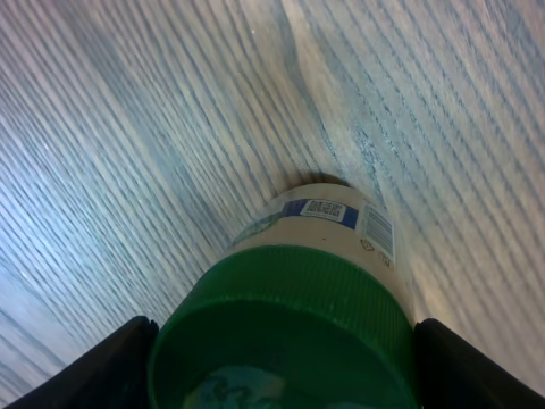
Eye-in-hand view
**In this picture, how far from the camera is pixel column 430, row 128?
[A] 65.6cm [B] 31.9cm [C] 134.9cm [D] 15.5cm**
D

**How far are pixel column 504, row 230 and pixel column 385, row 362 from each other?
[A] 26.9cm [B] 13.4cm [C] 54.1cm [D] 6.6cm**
B

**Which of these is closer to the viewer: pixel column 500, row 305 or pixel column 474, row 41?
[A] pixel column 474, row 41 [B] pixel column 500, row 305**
A

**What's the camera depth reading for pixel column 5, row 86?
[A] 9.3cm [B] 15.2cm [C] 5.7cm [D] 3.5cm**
B

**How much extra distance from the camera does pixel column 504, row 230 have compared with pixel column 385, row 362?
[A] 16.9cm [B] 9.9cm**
B

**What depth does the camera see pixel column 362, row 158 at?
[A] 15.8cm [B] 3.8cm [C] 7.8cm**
A

